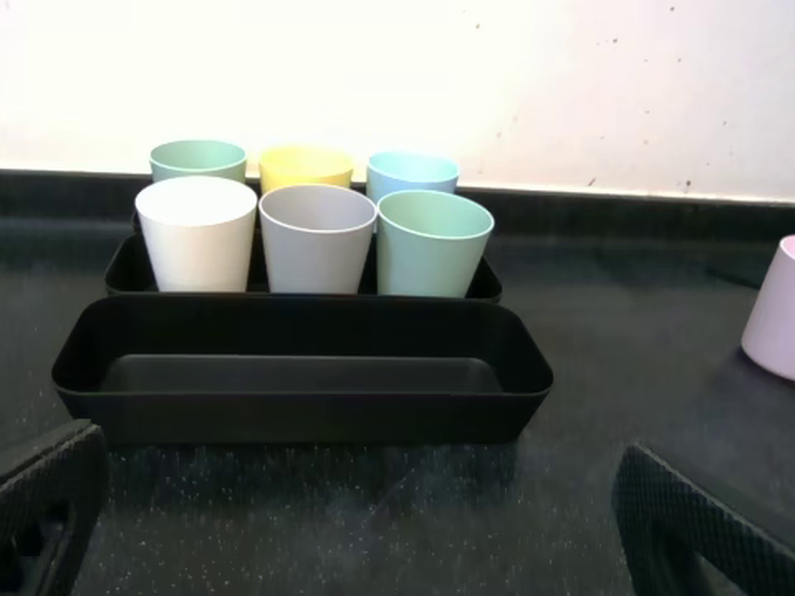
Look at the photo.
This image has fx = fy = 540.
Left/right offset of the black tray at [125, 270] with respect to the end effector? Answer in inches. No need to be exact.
left: 6 in
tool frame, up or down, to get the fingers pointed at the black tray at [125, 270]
down
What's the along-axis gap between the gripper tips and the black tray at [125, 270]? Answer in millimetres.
267 mm
